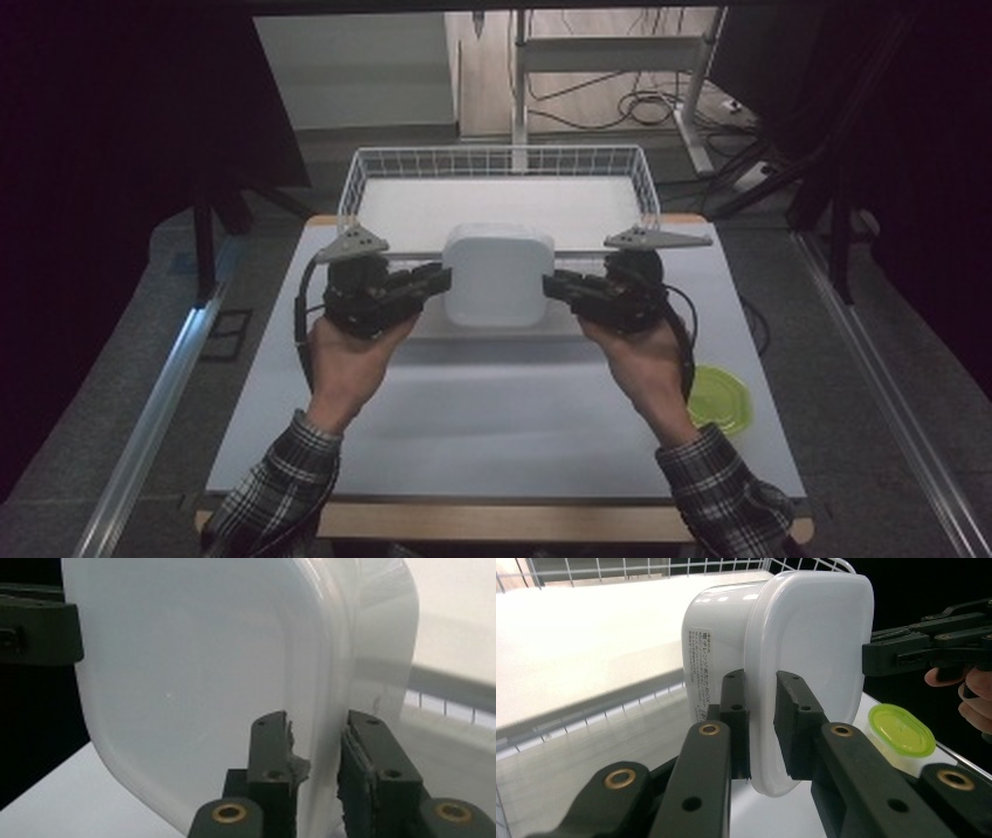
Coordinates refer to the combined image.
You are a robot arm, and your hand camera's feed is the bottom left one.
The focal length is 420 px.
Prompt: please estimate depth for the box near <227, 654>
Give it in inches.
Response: 5.0 inches

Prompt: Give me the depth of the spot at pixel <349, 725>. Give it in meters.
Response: 0.098 meters

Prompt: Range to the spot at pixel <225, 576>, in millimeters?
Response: 113 millimeters

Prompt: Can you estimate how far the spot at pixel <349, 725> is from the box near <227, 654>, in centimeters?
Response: 4.6 centimeters

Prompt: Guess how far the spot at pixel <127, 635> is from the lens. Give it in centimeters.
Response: 16.2 centimeters

